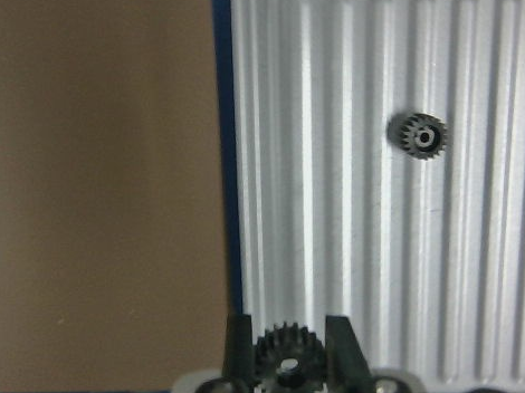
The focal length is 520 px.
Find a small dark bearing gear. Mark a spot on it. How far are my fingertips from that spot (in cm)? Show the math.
Where the fingertips would meet: pixel (288, 348), depth ≈ 16.0 cm
Small dark bearing gear: pixel (290, 371), depth ≈ 13.6 cm
Ahead = object depth − fingertip depth = 13.6 − 16.0 = -2.4 cm
Right of the fingertips ≈ -0.1 cm
Down from the fingertips ≈ -0.3 cm
Distance = √(ahead² + right² + down²) = √((-2.4)² + (-0.1)² + (-0.3)²) = 2.4 cm
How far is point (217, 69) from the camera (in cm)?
25.6
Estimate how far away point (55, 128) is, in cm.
26.4
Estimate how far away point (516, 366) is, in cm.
28.1
